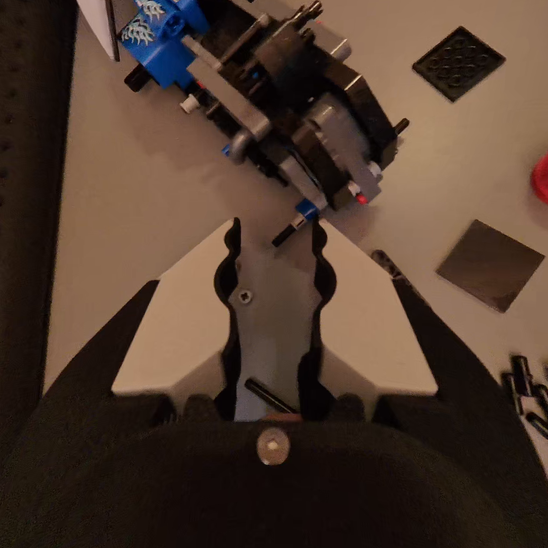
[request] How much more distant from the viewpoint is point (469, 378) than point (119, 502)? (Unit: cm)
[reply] 2.0 centimetres
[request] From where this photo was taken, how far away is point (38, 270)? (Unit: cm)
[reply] 19.6 centimetres
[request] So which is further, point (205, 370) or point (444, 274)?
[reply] Point (444, 274)
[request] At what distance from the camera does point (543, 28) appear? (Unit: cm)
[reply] 13.7 centimetres
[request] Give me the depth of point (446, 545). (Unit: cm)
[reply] 4.3 centimetres
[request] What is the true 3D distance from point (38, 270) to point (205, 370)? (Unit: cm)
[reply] 19.3 centimetres
